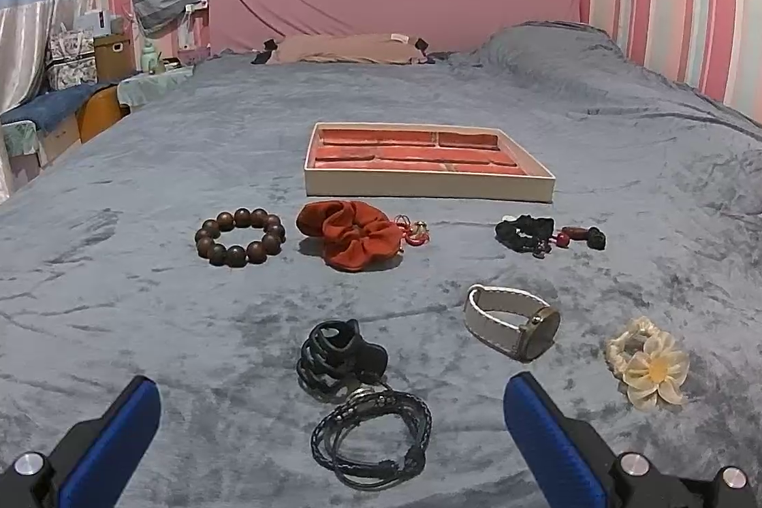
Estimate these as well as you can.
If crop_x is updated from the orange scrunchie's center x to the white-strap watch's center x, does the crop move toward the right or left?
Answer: right
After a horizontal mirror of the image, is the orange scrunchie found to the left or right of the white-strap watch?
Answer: right
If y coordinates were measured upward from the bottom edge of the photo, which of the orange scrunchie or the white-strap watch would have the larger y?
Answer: the orange scrunchie
